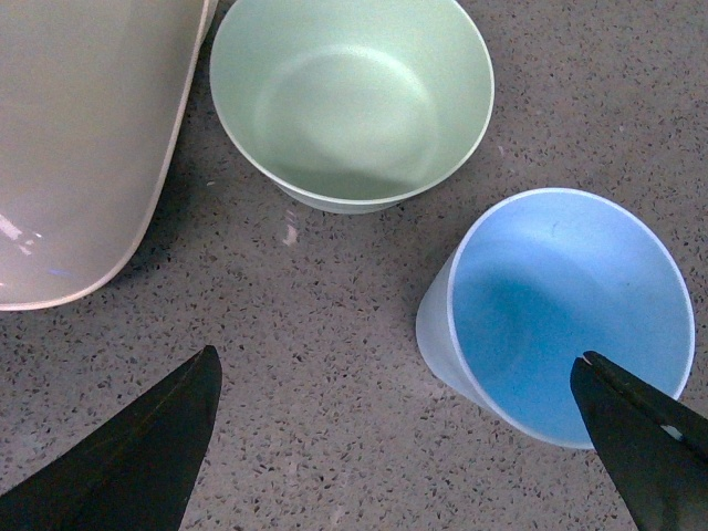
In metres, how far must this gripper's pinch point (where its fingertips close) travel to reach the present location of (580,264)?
0.099

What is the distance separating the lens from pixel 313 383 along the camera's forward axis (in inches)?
7.72

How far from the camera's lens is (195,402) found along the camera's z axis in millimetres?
86

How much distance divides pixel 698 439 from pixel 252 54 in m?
0.204

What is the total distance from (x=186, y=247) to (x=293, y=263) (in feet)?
0.164

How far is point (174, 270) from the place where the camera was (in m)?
0.201

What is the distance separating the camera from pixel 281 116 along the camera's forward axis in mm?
217

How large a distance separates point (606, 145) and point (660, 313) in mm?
146

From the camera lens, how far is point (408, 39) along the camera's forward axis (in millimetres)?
222

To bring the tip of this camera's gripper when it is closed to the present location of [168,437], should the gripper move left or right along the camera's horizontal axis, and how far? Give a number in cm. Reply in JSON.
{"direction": "left", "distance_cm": 4.1}

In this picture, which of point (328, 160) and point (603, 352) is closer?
point (603, 352)

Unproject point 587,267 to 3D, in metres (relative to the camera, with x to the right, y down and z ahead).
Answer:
(0.085, -0.002, 0.160)

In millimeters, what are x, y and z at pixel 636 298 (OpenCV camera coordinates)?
(94, 9, 145)

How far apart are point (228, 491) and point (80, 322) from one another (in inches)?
3.82

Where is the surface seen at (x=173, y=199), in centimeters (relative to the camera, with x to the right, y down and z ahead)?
(-8.6, -3.4, 20.9)

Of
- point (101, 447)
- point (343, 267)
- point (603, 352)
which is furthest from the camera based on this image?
point (343, 267)

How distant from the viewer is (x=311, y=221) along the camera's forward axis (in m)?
0.214

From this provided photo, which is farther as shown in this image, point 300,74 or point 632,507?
point 300,74

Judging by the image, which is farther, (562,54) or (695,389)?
(562,54)

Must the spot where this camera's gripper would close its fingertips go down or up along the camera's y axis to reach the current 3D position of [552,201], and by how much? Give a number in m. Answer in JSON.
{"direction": "up", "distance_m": 0.044}

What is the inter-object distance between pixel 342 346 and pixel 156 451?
0.131 m

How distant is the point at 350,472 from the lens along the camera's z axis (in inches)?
7.42

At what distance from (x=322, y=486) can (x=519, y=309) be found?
0.118m

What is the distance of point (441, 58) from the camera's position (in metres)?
0.213

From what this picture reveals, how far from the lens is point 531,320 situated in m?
0.199

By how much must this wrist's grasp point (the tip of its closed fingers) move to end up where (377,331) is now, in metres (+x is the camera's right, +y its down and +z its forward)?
(0.002, 0.006, 0.103)

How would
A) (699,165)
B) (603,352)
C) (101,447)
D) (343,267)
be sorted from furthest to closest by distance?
1. (699,165)
2. (343,267)
3. (603,352)
4. (101,447)
